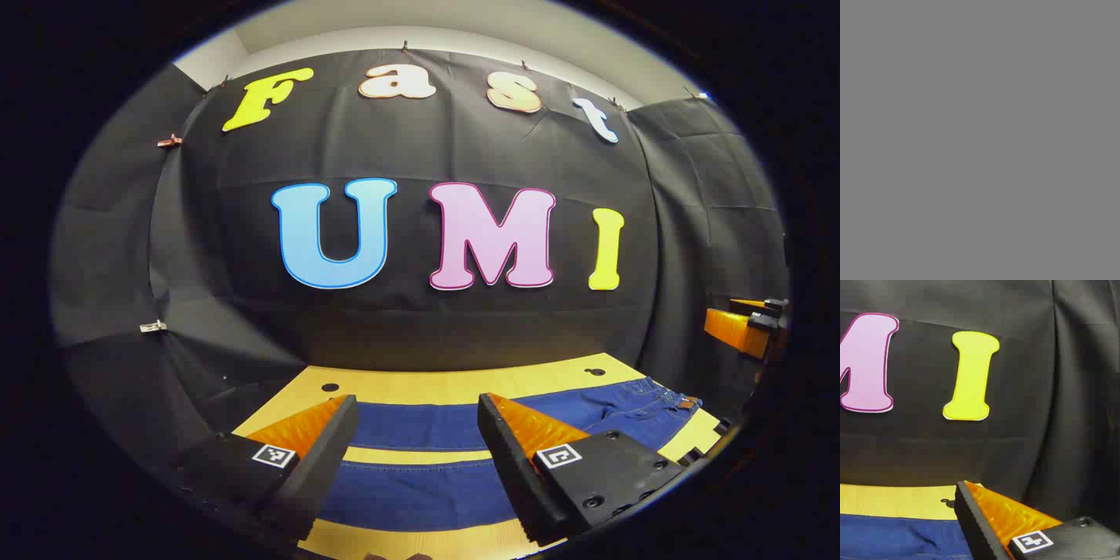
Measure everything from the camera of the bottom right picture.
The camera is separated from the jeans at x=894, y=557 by 39.5 cm.
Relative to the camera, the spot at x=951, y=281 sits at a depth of 61.7 cm.
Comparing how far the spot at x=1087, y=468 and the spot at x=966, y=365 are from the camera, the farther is the spot at x=1087, y=468.
